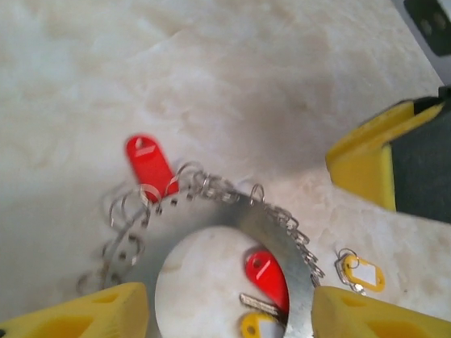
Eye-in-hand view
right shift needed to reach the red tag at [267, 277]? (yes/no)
yes

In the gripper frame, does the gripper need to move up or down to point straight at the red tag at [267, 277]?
down

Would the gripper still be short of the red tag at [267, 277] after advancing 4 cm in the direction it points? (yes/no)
yes

